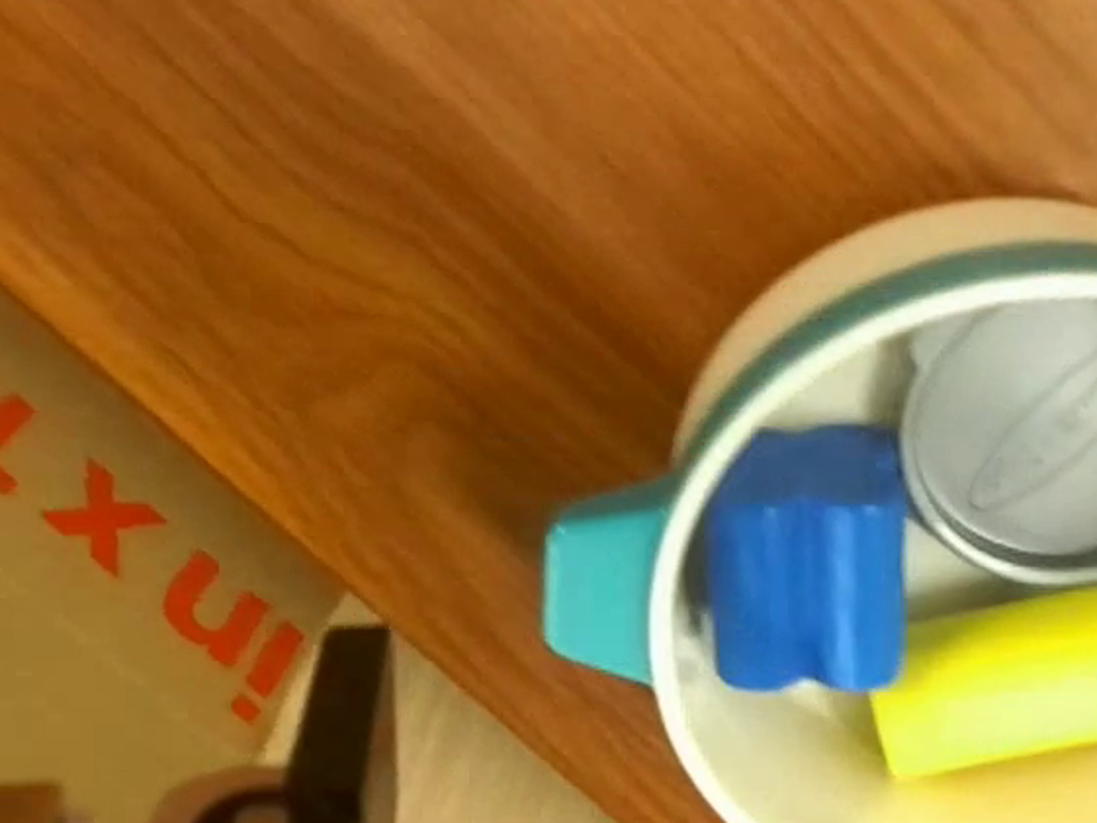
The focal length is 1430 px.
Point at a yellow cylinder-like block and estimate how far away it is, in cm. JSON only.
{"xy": [1041, 673], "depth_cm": 28.0}
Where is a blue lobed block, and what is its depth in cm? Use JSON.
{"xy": [806, 513], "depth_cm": 25.9}
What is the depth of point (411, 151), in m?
0.277
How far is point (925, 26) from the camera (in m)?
0.255
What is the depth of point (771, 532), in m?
0.260
